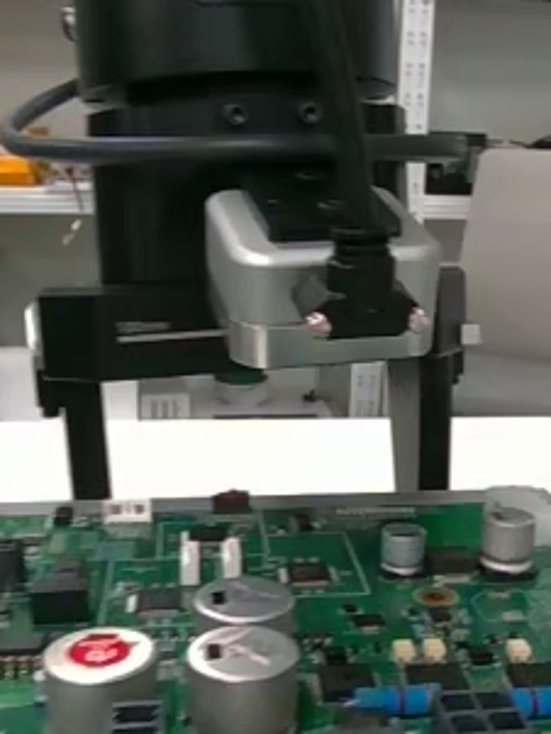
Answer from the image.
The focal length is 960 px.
Say whether the spot at [245, 303] sits closer to the lens than the spot at [154, 727] does.
1. No 2. Yes
1. No
Depth reading at the spot at [315, 391]?
1. 167 centimeters 2. 292 centimeters
2. 292 centimeters
Let me check the distance from the spot at [462, 123] to the spot at [245, 303].
1. 292 centimeters 2. 452 centimeters
1. 292 centimeters
Tell me: the spot at [57, 345] or the spot at [15, 206], which is nearer the camera?
1. the spot at [15, 206] 2. the spot at [57, 345]
2. the spot at [57, 345]
How far is it from the spot at [154, 727] over to the spot at [57, 345]?
1. 13 centimeters 2. 9 centimeters
1. 13 centimeters
